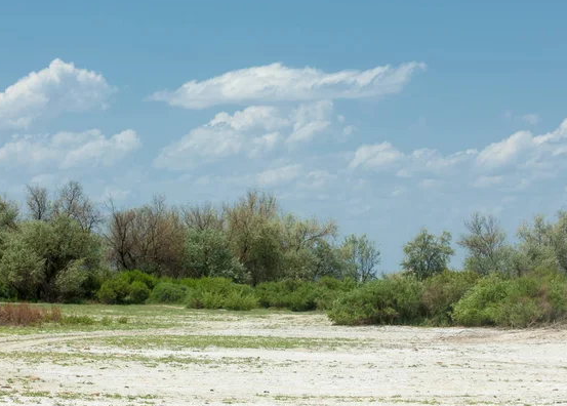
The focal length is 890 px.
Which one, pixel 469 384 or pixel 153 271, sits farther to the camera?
pixel 153 271

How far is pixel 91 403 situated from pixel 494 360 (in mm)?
13979

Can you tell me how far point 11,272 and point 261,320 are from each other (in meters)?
21.1

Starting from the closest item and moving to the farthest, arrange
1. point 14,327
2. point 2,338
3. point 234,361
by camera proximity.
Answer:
1. point 234,361
2. point 2,338
3. point 14,327

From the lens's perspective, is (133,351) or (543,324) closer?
(133,351)

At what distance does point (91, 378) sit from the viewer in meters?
18.9

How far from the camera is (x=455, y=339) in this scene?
33772mm

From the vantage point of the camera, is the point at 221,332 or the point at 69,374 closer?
the point at 69,374

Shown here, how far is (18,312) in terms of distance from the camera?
36.2 meters

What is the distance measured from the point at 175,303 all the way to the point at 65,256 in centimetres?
887

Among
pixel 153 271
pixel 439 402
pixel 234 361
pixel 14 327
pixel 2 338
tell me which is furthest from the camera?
pixel 153 271

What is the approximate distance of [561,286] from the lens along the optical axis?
38029mm

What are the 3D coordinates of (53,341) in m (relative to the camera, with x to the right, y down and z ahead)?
(-7.46, 4.51, 28.87)

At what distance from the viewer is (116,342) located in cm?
2884

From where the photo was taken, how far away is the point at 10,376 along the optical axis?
61.7 feet

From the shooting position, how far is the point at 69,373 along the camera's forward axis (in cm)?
1978

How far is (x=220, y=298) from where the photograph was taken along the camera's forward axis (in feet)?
181

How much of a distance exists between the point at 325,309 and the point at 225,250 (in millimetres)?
26347

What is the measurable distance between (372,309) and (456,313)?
377 cm

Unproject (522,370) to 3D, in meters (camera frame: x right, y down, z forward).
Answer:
(6.02, 4.22, 22.48)

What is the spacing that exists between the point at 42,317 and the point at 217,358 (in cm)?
1528

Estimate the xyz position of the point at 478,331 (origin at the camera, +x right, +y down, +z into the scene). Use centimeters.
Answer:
(794, 525, 3638)

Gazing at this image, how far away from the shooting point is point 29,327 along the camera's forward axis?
3497 centimetres
